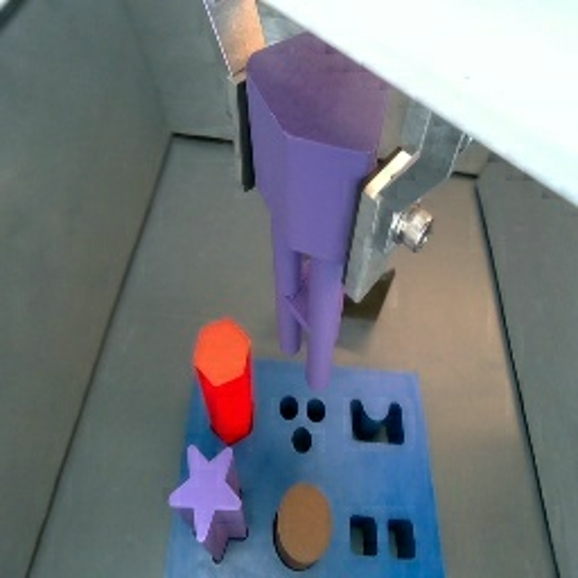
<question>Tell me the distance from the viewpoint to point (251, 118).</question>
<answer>about 14.5 centimetres</answer>
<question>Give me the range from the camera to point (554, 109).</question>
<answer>about 6.1 centimetres</answer>
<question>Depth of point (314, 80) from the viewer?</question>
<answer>about 14.3 centimetres</answer>
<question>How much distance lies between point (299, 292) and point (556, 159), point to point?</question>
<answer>about 14.6 centimetres</answer>
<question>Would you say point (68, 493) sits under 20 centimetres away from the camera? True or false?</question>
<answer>false</answer>
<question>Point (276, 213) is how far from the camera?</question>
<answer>about 15.6 centimetres</answer>
